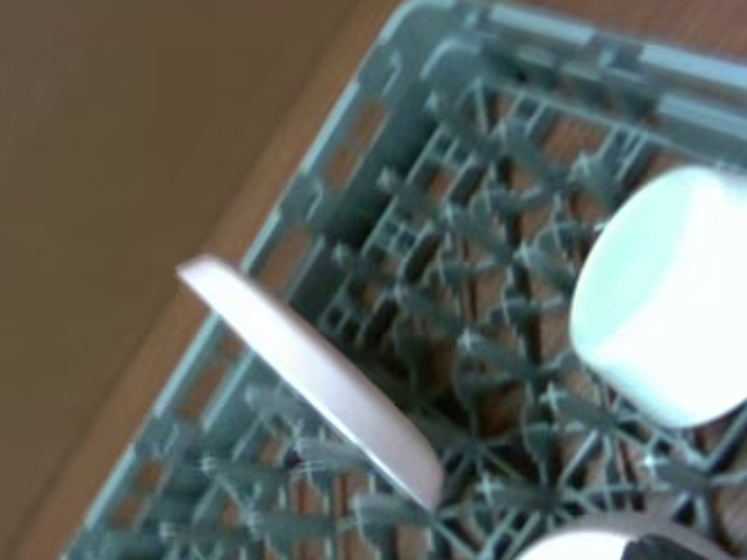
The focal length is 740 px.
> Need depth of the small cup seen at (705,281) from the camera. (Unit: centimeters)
roughly 29.5cm
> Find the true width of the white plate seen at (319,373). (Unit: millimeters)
roughly 24mm
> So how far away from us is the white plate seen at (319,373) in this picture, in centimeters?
roughly 30.6cm
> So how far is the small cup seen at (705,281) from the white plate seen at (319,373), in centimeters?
roughly 16.1cm
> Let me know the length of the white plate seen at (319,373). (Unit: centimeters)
roughly 15.5cm
